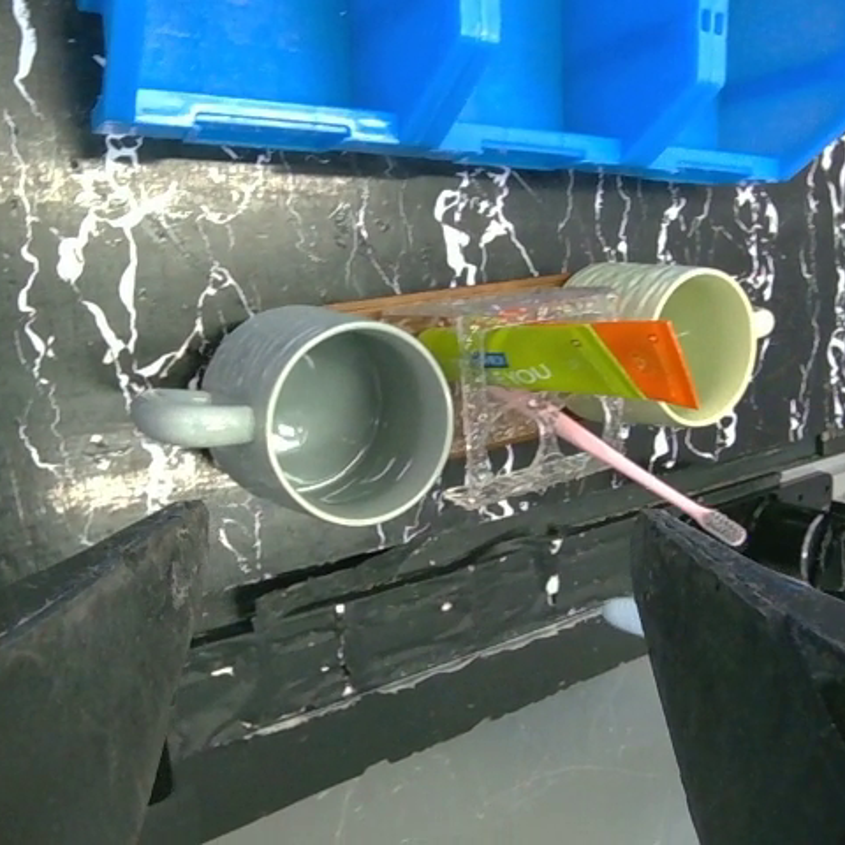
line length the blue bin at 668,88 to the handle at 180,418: 12.7 inches
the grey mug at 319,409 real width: 4.7 inches
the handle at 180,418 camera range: 11.8 inches
